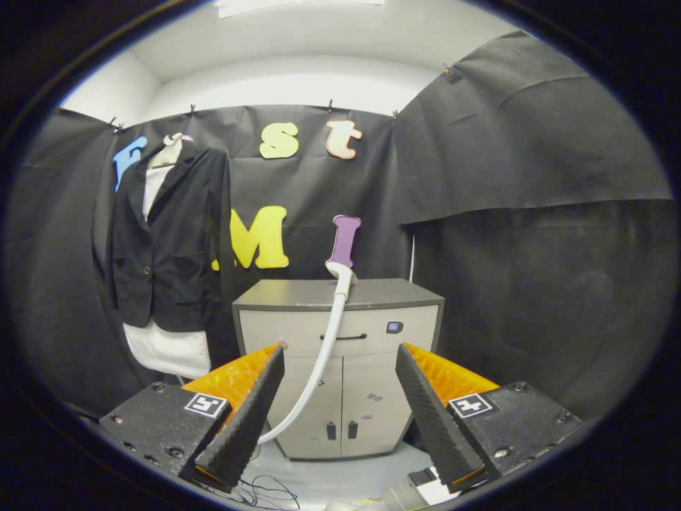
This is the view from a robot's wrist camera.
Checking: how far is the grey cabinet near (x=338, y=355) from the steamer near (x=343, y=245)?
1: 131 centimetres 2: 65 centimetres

2: 65 centimetres

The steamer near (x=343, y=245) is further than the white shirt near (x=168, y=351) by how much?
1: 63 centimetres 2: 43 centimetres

1: 63 centimetres

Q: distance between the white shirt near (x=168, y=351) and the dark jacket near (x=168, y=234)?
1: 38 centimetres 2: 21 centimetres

1: 38 centimetres

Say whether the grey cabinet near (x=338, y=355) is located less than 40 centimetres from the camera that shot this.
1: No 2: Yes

1: No

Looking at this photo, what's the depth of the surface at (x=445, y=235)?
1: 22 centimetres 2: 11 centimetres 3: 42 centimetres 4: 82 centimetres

4: 82 centimetres

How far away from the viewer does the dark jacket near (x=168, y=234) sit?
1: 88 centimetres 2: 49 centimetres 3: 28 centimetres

2: 49 centimetres

